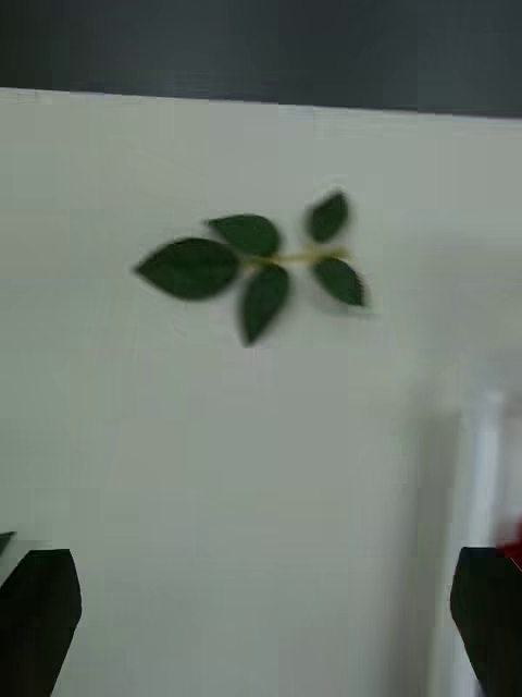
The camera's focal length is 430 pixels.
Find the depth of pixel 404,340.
Estimated at 11.5 inches.
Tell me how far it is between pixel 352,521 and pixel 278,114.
Estimated: 11.7 inches.
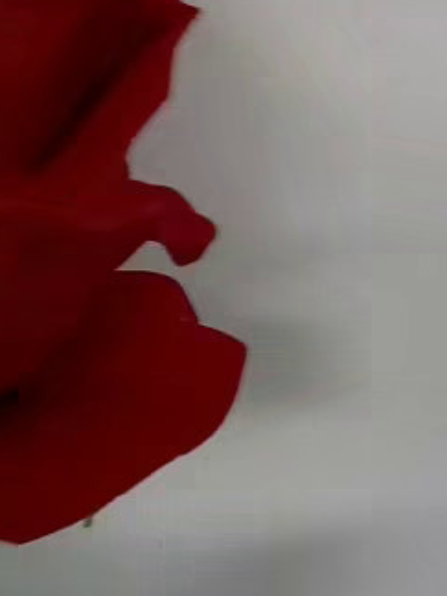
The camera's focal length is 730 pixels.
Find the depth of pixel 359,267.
Estimated at 4.9 inches.
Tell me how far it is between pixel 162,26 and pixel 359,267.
Estimated: 2.0 inches.
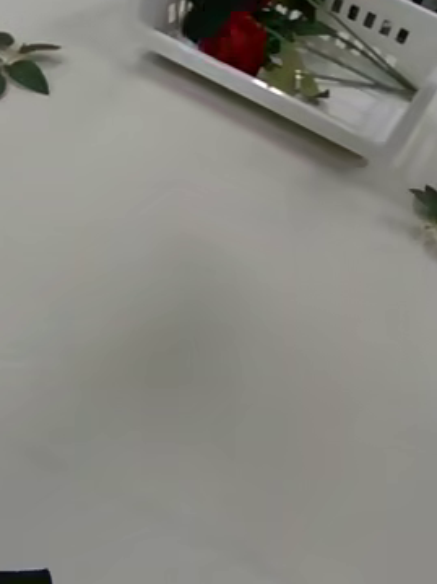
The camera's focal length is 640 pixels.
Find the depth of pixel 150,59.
Estimated at 30.5 inches.
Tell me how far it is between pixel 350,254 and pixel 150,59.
Estimated: 14.4 inches.
